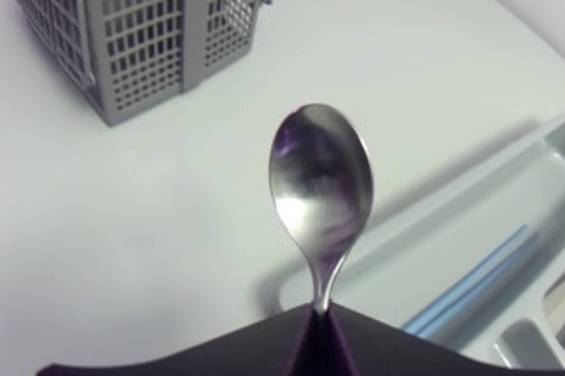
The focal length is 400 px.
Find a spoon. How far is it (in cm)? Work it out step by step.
Position in the image: (319, 158)
Edge pixels: (281, 220), (371, 190)
Size in pixels = √((371 - 281)² + (220 - 190)²) = 95 px
Real size ≈ 2.5 cm
Distance from the camera = focal length × real size / size in pixels = 400 × 2.5 / 95 = 10.5 cm
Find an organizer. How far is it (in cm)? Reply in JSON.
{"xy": [140, 9], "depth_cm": 19.8}
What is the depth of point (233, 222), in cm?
24.4
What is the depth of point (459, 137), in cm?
34.2
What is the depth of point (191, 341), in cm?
20.1
